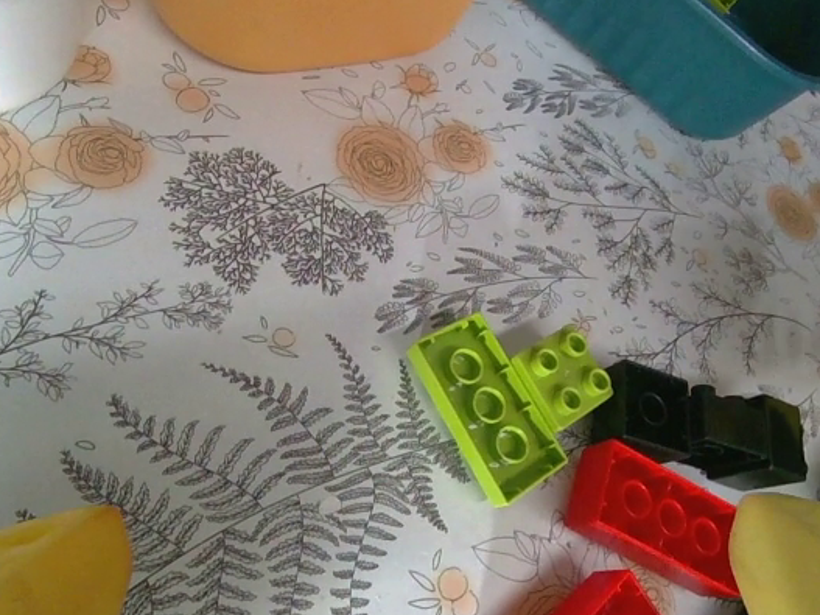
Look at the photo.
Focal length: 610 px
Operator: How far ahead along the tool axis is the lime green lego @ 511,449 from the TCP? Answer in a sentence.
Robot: The axial distance from the jaws to the lime green lego @ 511,449 is 10 centimeters.
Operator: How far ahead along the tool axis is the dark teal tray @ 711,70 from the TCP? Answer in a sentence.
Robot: The axial distance from the jaws to the dark teal tray is 26 centimeters.
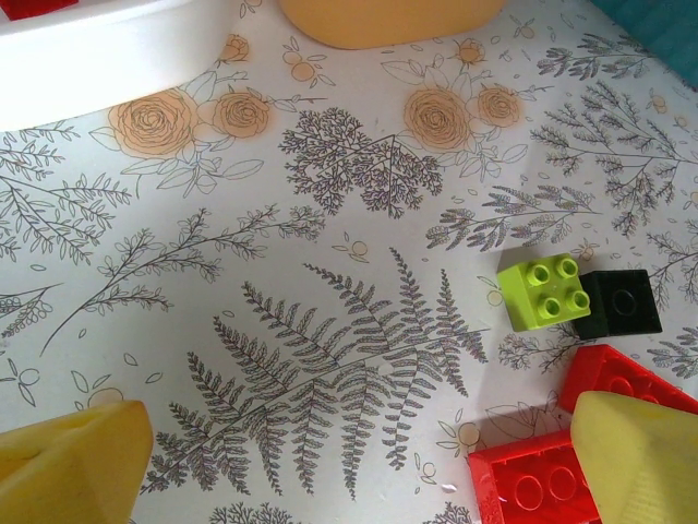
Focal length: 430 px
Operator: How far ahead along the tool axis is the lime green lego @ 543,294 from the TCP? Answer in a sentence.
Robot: The axial distance from the jaws to the lime green lego @ 543,294 is 10 centimeters.
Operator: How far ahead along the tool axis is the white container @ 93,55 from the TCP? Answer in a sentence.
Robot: The axial distance from the jaws to the white container is 10 centimeters.
